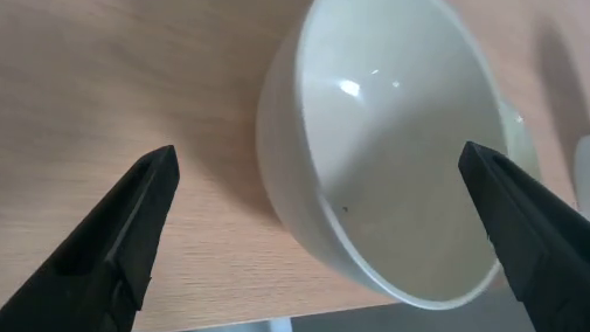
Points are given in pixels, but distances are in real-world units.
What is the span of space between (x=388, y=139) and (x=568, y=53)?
518 millimetres

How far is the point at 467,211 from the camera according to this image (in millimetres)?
183

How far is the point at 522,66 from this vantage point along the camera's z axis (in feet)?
1.395

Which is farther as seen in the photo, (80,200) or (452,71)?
(452,71)

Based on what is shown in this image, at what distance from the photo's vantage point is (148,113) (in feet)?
0.491

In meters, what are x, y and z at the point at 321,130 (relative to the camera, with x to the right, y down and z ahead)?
(0.014, -0.019, 0.200)

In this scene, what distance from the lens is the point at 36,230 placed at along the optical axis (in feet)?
0.389

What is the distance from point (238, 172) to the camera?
170 millimetres

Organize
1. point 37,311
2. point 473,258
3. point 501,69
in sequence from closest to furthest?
point 37,311
point 473,258
point 501,69

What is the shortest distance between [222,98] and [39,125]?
7.2 cm

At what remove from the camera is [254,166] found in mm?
175

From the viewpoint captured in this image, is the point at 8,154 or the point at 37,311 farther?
the point at 8,154

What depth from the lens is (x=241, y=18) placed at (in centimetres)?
18.8

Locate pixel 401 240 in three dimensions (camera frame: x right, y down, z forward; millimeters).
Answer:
(53, 37, 189)

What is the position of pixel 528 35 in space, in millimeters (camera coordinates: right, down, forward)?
(287, -160, 463)

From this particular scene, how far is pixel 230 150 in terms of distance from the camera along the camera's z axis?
0.169m

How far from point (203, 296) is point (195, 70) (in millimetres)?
95

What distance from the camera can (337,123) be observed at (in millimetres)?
206

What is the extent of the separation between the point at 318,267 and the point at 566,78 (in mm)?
525

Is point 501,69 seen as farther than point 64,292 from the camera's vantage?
Yes

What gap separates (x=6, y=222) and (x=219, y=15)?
0.122 meters

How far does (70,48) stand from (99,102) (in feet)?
0.070

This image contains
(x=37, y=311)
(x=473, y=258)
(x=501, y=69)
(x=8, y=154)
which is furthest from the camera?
(x=501, y=69)
